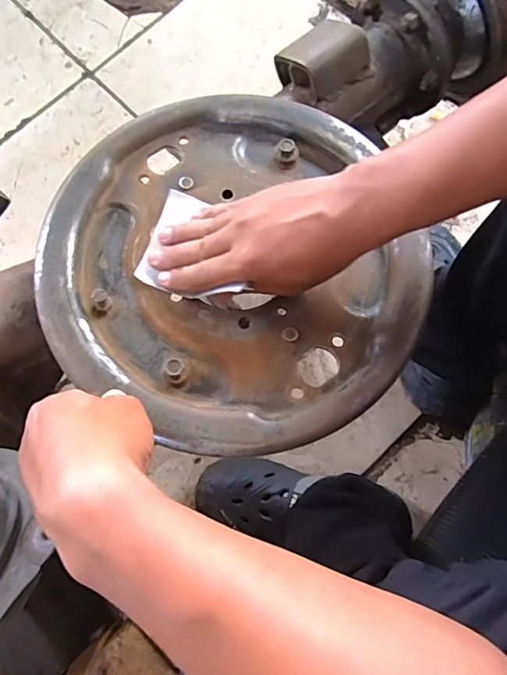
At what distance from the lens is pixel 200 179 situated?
0.414m

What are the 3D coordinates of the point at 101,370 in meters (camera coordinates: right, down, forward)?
(-0.109, 0.024, 0.349)

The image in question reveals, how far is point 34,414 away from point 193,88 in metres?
0.722

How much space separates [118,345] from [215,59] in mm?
685

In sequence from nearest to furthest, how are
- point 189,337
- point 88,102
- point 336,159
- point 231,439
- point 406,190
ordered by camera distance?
point 406,190
point 231,439
point 189,337
point 336,159
point 88,102

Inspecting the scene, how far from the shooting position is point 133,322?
14.76 inches

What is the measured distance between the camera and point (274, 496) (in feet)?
2.039

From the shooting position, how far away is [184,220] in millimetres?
387

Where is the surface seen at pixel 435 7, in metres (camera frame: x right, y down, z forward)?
(0.162, -0.294, 0.436)

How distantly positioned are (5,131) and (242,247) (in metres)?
0.718

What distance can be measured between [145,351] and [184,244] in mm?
86

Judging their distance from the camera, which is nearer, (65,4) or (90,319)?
(90,319)

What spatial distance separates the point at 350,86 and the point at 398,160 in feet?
0.633

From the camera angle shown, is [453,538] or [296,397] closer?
[296,397]

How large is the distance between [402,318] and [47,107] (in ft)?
2.532

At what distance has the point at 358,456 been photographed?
27.35 inches

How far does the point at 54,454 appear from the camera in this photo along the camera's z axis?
239mm

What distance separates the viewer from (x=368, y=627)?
195mm

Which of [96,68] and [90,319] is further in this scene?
[96,68]

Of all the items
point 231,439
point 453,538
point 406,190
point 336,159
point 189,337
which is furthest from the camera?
point 453,538

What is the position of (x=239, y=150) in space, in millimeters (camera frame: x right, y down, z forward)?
(-12, -161, 420)

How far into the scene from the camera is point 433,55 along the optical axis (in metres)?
0.456

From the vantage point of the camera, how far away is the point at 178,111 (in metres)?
0.419
